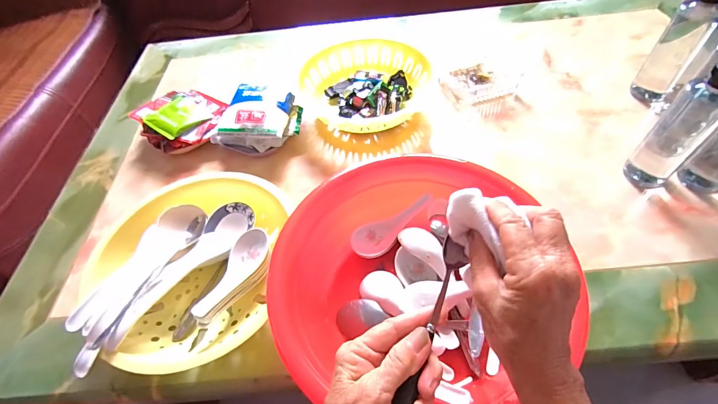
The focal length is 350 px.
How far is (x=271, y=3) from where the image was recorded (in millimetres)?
1214

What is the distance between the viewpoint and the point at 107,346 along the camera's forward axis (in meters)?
0.355

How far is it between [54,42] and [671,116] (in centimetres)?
153.4

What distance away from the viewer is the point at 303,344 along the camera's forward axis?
0.334 m

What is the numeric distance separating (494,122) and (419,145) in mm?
136

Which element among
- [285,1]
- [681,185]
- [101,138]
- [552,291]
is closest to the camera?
[552,291]

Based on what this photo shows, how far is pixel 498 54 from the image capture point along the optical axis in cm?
71.9

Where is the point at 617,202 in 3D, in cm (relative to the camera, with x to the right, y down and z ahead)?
(36.3, 0.1, 49.3)

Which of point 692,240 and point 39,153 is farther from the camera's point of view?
point 39,153

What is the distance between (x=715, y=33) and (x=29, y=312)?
1.024 metres

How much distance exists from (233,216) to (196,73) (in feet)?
1.535

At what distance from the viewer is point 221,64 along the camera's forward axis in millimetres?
801

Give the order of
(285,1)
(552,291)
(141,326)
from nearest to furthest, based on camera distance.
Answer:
(552,291)
(141,326)
(285,1)

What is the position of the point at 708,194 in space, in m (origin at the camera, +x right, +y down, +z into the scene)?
(0.478, -0.010, 0.481)

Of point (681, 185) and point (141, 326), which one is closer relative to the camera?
point (141, 326)

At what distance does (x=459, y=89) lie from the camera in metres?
0.658

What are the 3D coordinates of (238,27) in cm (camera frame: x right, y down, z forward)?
(-42.6, -62.0, 124.7)

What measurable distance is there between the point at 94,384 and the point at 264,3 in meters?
1.200

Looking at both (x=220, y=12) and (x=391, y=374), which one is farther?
(x=220, y=12)

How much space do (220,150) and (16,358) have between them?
1.243ft

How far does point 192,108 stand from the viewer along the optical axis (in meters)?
0.632

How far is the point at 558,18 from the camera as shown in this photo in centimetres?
77.4

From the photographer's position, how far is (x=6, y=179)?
0.830 meters
